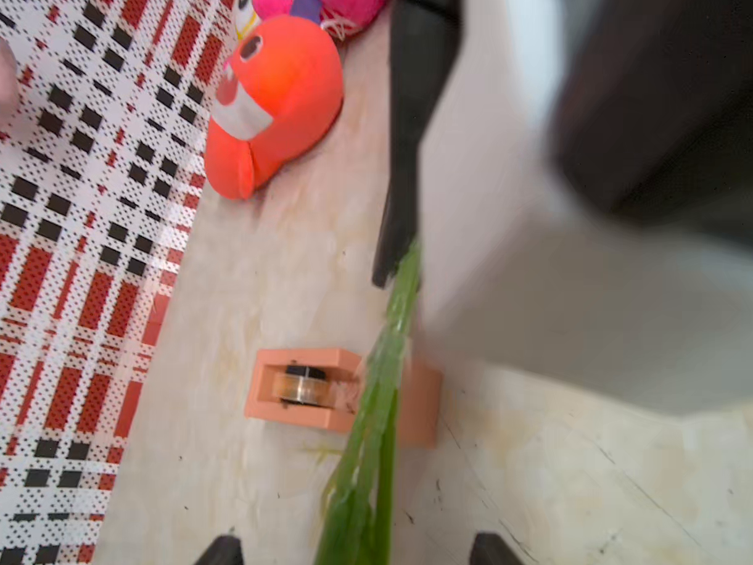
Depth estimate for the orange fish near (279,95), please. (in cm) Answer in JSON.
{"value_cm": 33.2}
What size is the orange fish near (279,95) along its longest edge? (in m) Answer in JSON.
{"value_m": 0.163}
